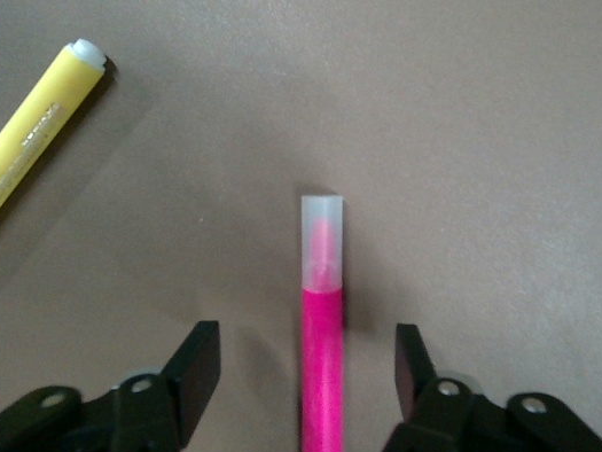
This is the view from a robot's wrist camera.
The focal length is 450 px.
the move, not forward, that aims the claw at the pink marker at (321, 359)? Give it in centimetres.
0.6 cm to the right, then 0.3 cm up

